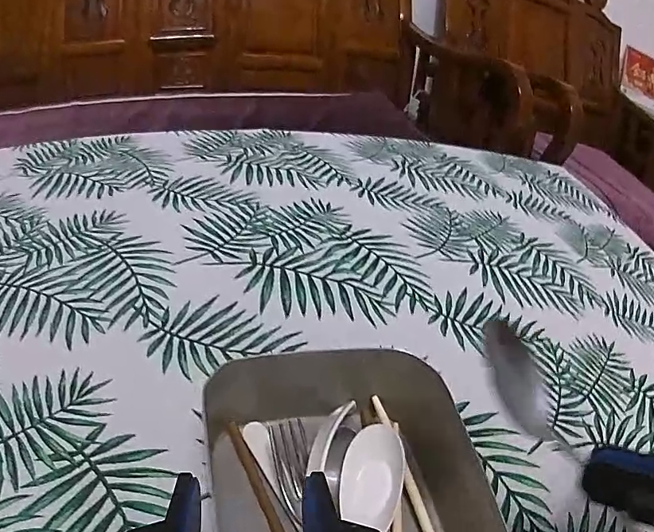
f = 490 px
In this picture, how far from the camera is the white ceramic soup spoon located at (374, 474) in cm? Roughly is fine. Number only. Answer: 23
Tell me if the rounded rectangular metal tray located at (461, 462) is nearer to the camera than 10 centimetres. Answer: no
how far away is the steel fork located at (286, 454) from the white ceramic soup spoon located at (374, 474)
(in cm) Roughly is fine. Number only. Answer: 5
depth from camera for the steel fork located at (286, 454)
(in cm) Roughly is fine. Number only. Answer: 25
